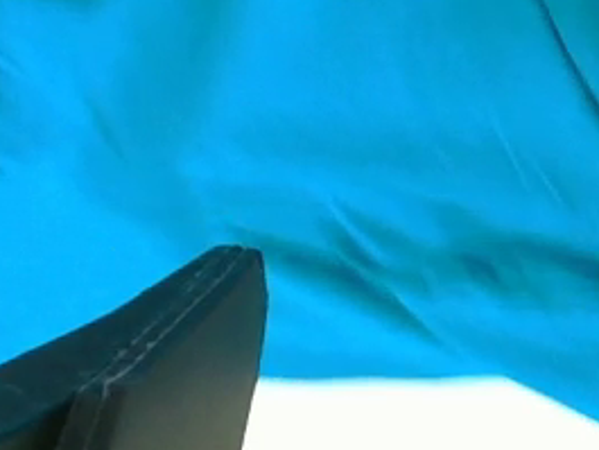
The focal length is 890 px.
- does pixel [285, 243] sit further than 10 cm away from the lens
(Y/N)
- Y.
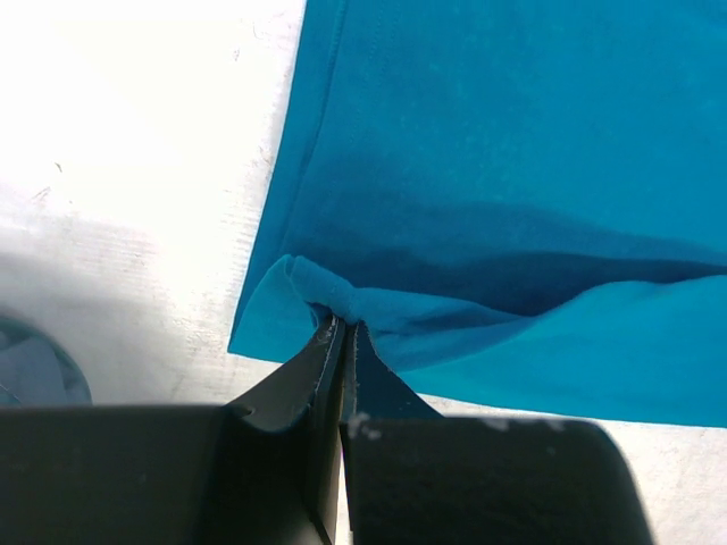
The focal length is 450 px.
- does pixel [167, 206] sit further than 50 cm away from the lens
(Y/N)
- N.
